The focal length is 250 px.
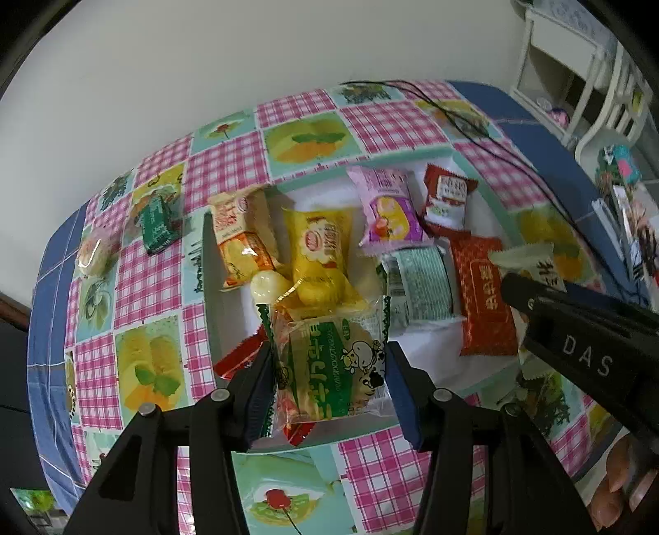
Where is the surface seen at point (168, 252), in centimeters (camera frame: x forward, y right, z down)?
(26.2, -19.4, -3.7)

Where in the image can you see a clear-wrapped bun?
(93, 255)

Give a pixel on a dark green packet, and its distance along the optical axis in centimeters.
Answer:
(159,222), 24.8 centimeters

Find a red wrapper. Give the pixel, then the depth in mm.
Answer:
[239, 360], 158 mm

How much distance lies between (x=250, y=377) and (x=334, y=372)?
0.04m

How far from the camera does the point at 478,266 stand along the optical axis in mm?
200

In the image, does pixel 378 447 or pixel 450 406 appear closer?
pixel 450 406

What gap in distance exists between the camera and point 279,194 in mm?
245

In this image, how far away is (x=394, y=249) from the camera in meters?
0.20

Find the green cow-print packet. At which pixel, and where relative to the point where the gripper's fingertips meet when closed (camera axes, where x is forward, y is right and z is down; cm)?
(330,366), offset (-2.5, 0.1, 0.2)

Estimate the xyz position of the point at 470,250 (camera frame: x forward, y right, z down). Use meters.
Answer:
(0.209, 0.132, -0.031)

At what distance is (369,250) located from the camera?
0.661 feet

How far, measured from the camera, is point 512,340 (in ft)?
0.56

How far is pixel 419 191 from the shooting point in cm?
24.7

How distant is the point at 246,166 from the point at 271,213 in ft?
0.34

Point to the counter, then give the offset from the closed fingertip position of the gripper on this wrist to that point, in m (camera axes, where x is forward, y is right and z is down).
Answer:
(157, 296), offset (0.110, -0.194, -0.019)

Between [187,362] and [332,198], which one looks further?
[332,198]

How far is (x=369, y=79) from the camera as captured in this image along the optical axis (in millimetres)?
359

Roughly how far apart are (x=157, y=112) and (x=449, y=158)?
48.3cm

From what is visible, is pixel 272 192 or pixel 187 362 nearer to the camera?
pixel 187 362

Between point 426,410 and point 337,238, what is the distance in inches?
5.49

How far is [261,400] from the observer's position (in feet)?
0.27

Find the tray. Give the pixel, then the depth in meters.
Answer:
[208,288], 0.205 meters
